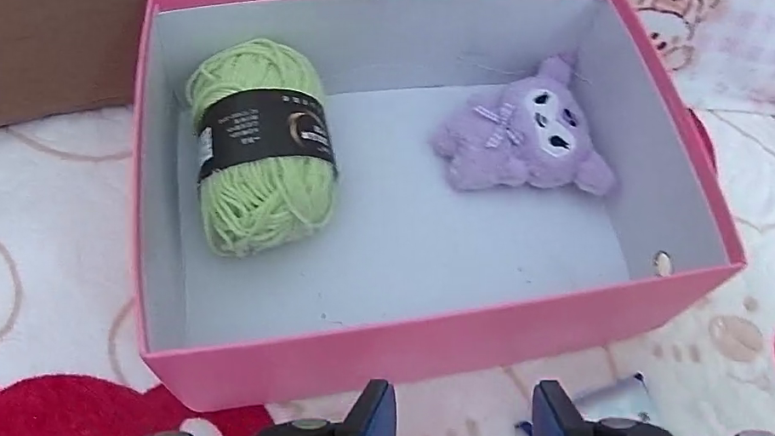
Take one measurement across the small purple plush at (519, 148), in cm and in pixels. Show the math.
Real size ≈ 10.2 cm
Endpoints: (446, 178), (587, 122)
Apparent size = √((587 − 446)² + (178 − 122)²) = 152 px
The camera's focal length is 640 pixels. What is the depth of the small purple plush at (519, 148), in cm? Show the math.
Depth = focal length × real size / apparent size = 640 × 10.2 / 152 = 42.9 cm
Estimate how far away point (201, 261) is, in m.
0.346
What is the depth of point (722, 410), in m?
0.379
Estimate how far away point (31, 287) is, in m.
0.311
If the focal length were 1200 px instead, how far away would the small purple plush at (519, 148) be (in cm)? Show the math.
Depth = focal length × real size / apparent size = 1200 × 10.2 / 152 = 80.5 cm
